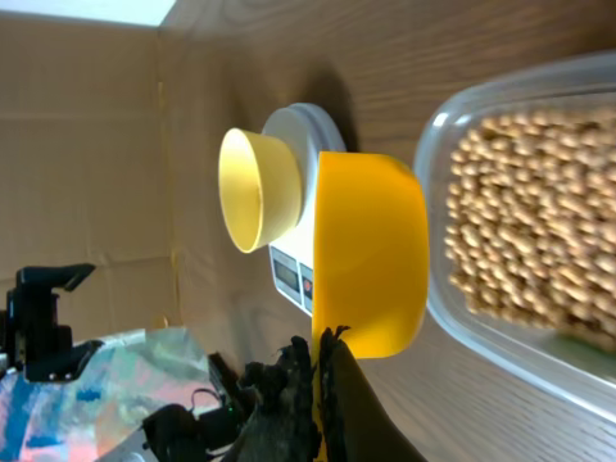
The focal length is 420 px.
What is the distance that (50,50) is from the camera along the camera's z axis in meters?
0.95

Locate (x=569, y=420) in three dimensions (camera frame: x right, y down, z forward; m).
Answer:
(0.143, 0.104, 0.229)

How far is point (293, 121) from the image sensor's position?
383 mm

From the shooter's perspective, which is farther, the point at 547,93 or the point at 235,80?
the point at 235,80

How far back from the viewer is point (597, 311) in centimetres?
15.8

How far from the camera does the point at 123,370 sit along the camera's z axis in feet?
3.84

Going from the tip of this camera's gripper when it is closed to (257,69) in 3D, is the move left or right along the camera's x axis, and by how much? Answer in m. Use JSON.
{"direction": "left", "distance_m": 0.064}

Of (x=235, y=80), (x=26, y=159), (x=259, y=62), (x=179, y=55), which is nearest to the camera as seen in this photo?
(x=259, y=62)

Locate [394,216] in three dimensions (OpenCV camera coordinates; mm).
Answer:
(24, -4, 118)

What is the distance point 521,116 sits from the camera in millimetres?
174

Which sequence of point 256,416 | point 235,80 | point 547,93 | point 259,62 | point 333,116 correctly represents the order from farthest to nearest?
point 235,80 → point 259,62 → point 333,116 → point 547,93 → point 256,416

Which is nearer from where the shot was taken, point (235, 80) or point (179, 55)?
point (235, 80)

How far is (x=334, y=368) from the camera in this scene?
0.257 feet

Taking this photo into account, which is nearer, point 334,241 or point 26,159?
point 334,241

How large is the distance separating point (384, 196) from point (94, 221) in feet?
3.59

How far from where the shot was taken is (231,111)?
0.63 meters

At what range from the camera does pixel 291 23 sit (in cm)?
44.0

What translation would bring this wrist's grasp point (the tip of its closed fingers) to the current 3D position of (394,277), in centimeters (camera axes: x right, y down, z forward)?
(2.5, -2.1, 2.1)

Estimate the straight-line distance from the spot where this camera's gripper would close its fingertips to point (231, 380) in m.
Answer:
0.74

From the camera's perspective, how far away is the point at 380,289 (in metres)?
0.12

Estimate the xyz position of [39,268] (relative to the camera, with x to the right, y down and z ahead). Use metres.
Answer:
(-0.324, 0.046, 0.494)

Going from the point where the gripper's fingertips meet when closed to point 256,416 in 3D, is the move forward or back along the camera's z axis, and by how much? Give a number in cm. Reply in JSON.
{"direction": "back", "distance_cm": 2.7}

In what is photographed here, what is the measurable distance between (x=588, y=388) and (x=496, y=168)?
3.74 inches

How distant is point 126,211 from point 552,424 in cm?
106.3

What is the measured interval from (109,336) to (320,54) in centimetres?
102.4

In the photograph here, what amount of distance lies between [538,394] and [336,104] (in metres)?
0.28

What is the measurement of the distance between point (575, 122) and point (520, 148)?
0.02 meters
